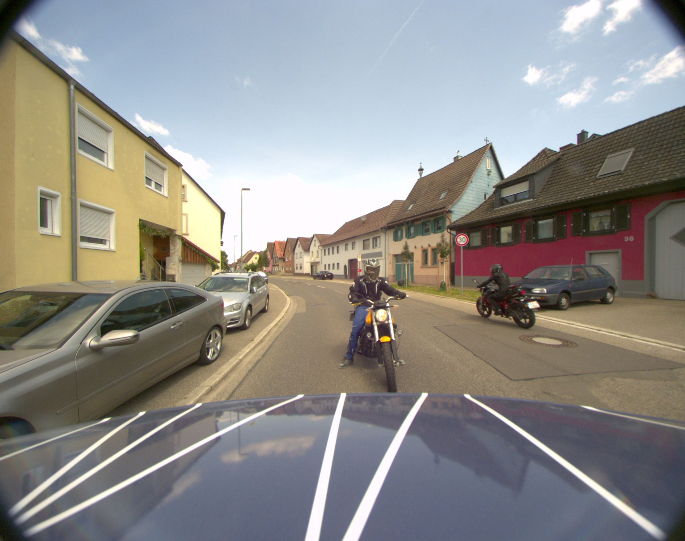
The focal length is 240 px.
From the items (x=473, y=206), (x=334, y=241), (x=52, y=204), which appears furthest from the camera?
(x=334, y=241)

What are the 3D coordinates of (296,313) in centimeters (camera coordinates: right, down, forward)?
(-190, 163, 963)

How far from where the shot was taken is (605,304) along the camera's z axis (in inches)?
325

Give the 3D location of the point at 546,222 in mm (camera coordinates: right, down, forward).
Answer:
(10699, -2663, 12719)

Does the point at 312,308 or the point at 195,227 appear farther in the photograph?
the point at 195,227

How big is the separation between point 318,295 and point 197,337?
1266 cm

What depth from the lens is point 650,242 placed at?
9.49 metres

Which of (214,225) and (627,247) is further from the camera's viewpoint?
(214,225)

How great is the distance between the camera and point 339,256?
1549 inches

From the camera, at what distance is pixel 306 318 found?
8499mm

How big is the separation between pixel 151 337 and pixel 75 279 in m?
6.76

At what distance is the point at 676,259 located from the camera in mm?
8960

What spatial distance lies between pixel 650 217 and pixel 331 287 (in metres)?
18.9

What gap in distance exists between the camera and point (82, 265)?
7.09 m

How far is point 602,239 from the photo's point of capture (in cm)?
1061

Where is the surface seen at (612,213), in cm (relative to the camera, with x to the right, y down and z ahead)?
(1157, -258, 1034)

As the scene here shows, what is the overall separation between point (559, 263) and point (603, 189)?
3.55 metres

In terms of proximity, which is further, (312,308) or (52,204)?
(312,308)

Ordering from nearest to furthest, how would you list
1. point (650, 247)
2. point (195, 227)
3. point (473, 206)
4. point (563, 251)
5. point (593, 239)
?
1. point (650, 247)
2. point (593, 239)
3. point (563, 251)
4. point (473, 206)
5. point (195, 227)

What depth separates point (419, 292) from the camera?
48.5 ft

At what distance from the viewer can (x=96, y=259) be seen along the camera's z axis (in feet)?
24.7

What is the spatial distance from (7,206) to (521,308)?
38.1 ft

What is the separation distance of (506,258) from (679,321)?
8651mm
